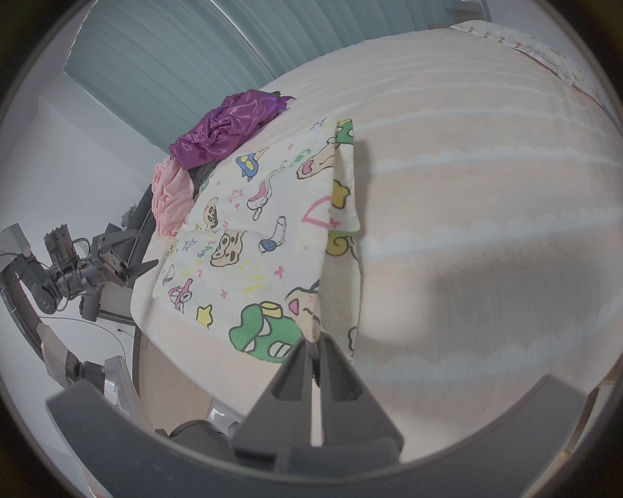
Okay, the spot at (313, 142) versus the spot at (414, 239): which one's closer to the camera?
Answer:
spot at (414, 239)
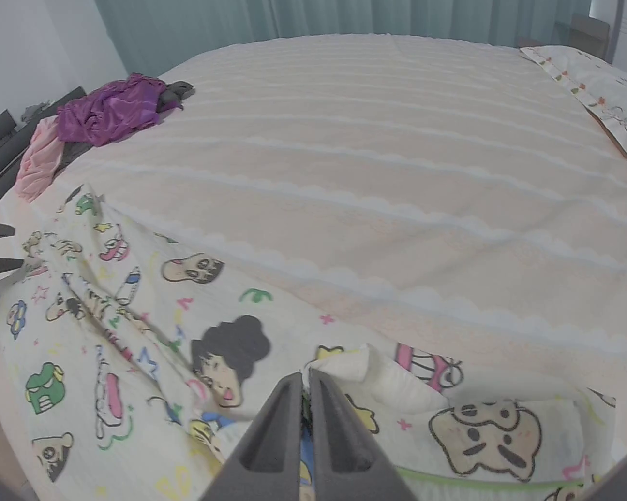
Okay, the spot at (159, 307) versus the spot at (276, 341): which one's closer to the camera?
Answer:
spot at (276, 341)
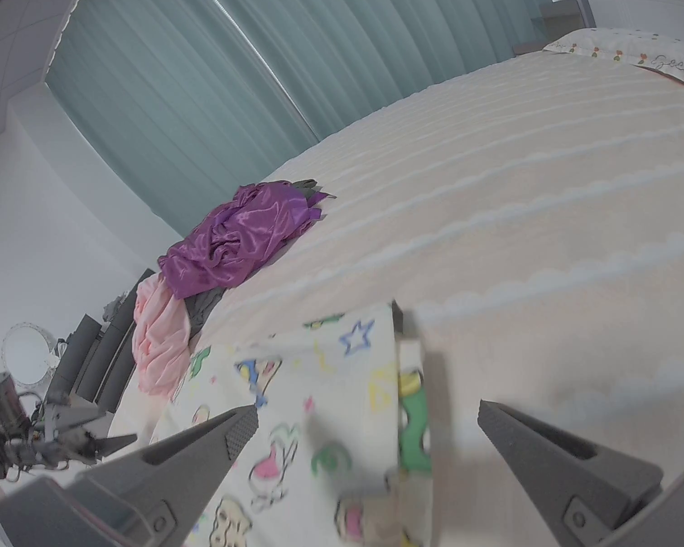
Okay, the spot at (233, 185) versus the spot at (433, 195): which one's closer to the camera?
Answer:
spot at (433, 195)
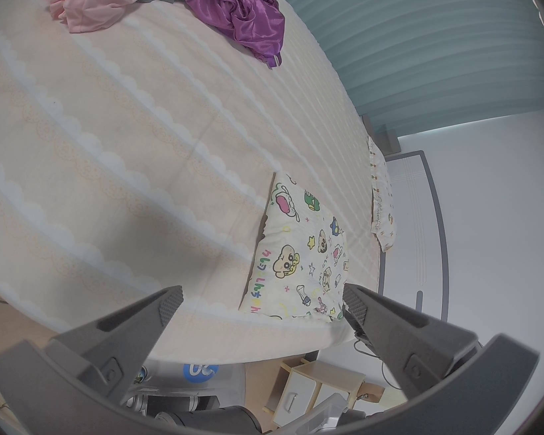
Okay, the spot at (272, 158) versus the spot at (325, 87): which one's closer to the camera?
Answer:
spot at (272, 158)
